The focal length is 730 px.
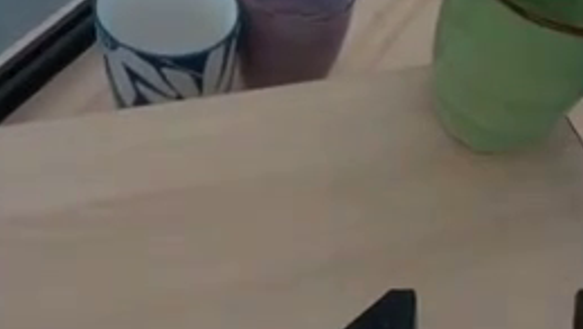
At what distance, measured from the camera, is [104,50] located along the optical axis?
47.2 cm

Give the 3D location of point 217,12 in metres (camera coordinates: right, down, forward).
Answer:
(-0.043, -0.094, 0.478)

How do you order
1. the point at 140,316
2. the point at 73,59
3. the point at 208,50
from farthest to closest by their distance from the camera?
1. the point at 73,59
2. the point at 208,50
3. the point at 140,316

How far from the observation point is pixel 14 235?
325mm

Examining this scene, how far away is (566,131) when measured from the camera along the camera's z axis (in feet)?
1.283

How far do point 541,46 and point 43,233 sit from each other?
22.2 centimetres

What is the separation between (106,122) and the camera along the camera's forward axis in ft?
1.193

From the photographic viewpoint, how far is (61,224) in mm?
330

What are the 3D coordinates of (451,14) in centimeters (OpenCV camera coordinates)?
(7.4, -6.9, 33.2)

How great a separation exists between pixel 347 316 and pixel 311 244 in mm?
39

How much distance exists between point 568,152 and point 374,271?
0.453 ft

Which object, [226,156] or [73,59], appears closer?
[226,156]

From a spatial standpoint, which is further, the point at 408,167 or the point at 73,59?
the point at 73,59

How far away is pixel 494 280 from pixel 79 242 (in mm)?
181

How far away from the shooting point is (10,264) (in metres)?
0.317

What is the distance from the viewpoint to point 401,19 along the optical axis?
0.653m

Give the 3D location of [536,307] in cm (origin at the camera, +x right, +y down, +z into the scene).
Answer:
(11.4, 6.7, 32.3)

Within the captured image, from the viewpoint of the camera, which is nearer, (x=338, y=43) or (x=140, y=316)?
(x=140, y=316)

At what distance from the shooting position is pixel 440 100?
373 mm

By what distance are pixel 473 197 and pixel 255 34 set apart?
0.680ft

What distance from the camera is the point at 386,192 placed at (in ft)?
1.162

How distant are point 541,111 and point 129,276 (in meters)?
0.196

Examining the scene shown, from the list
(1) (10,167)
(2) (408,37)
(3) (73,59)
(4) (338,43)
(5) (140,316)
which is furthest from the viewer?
(2) (408,37)
